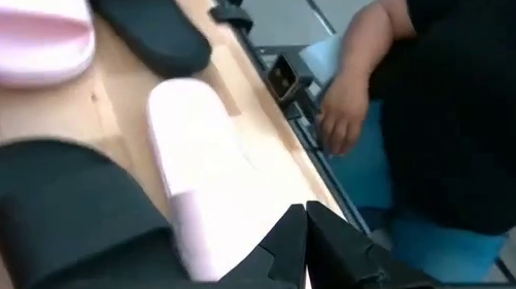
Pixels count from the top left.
Operator: Someone says the wide strap at (56, 224) is farther from the camera than the pink slide at (29, 17). Are they right?
Robot: no
Operator: Would a gripper entering from the right border of the photo reach the pink slide at (29, 17) sooner than one entering from the left border?
Robot: no
Operator: Left or right: which direction should I push the wide strap at (56, 224) to close its gap with the photo's centre line?
Robot: right
Operator: If the photo is cropped starting at the lower edge, would the pink slide at (29, 17) be removed before the black slide at (79, 228)?
Robot: no
